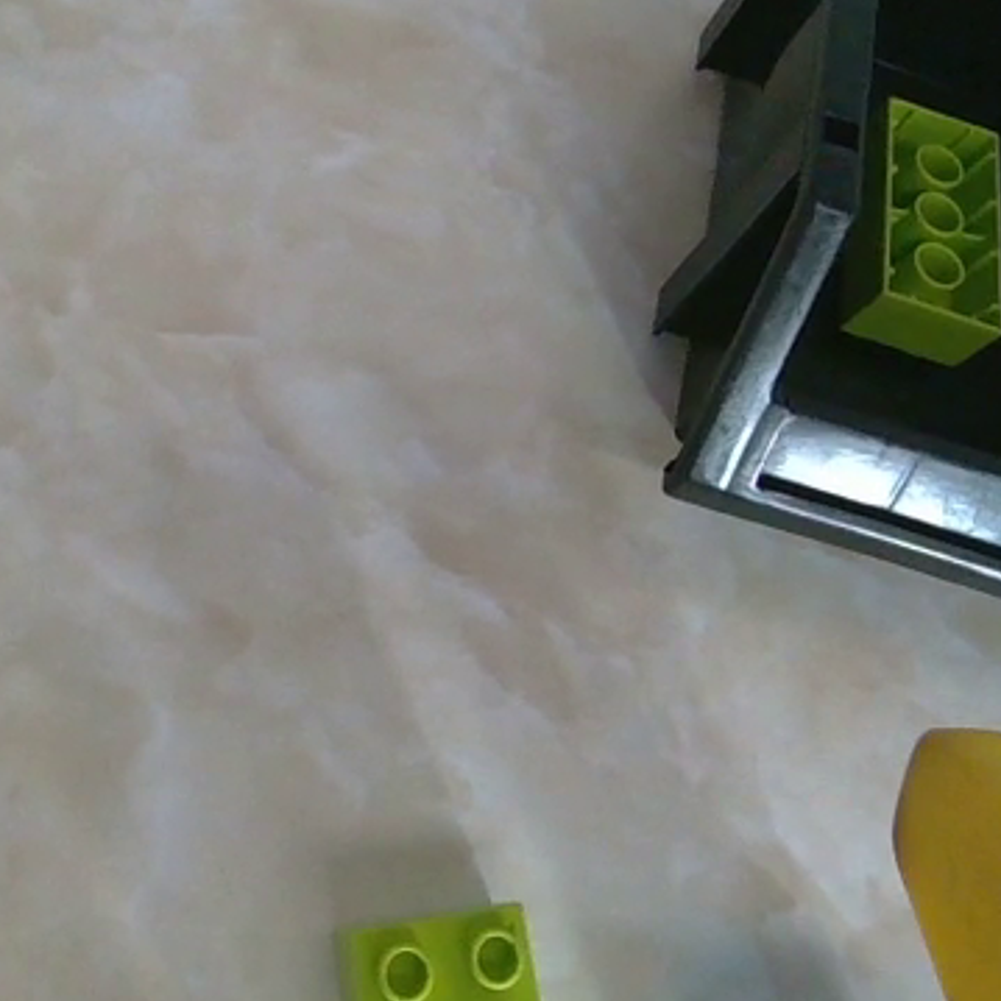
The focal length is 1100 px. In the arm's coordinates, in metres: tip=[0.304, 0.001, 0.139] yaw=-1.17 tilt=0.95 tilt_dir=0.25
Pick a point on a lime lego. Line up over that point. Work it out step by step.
Lime lego: at (935, 230)
Spot straight below the gripper: (212, 870)
Offset right in the image: about 0.167 m
Offset up in the image: about 0.146 m
Image right, in the arm's axes = (cos(yaw), sin(yaw)) = (cos(-1.17), sin(-1.17)) = (0.390, -0.921)
Image up, in the arm's axes = (-sin(yaw), cos(yaw)) = (0.921, 0.390)
Move = offset right * image right + offset up * image up = 0.167 * (0.390, -0.921) + 0.146 * (0.921, 0.390) = (0.200, -0.097) m
Target = tip + move = (0.304, 0.001) + (0.200, -0.097) = (0.504, -0.096) m
Length of the move = sqrt(0.200^2 + (-0.097)^2) = 0.222 m
Lined up before the move (within 0.02 m)? 0.222 >= 0.02, so no
